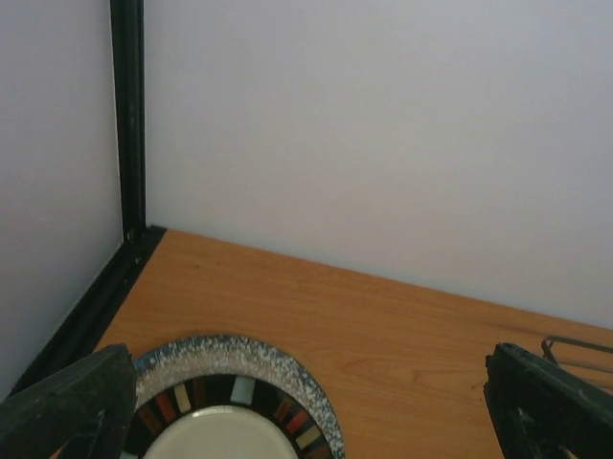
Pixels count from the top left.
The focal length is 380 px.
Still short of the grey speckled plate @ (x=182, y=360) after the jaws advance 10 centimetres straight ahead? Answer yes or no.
Yes.
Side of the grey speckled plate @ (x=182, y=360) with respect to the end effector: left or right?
Left.
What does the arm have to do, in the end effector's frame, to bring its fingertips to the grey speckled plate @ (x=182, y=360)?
15.1 centimetres left, 26.0 centimetres down, 27.0 centimetres forward.
